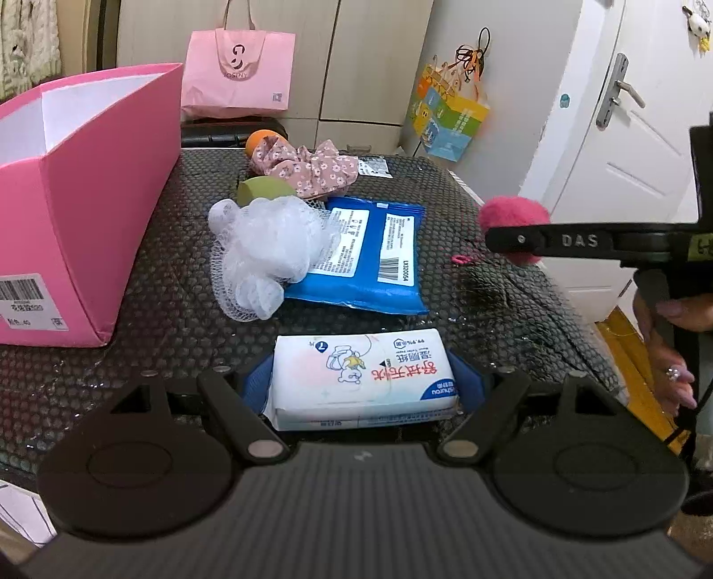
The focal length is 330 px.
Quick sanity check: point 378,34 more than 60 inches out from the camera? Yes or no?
no
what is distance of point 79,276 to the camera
4.4 inches
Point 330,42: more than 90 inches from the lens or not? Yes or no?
no
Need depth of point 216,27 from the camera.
28.4 inches
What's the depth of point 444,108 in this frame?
31.1 inches
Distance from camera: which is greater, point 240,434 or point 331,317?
point 331,317
